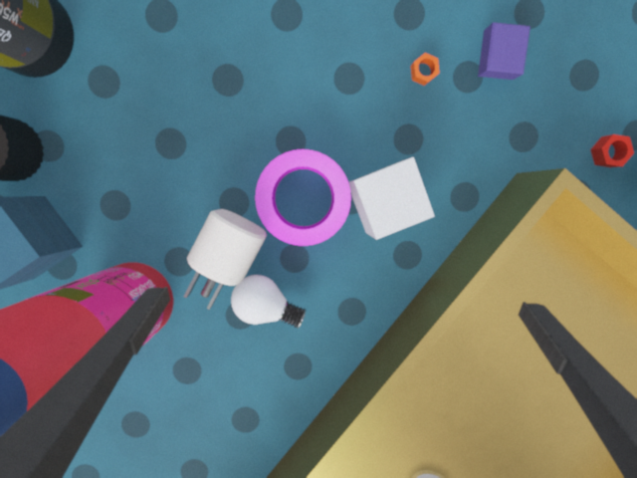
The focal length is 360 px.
camera to the plug at 224,251 longer than camera to point 298,367?

No.

camera to the bottle at 64,331 longer than camera to the nut at 430,63?

No.

camera to the cube at 31,238 longer than camera to point 414,475?

No.

camera to point 579,460 longer than camera to the bulb at 264,303?

Yes.

how far away is the block at 391,199 from the camera in this shot
Spell it out.

One hundred seventy-four millimetres.

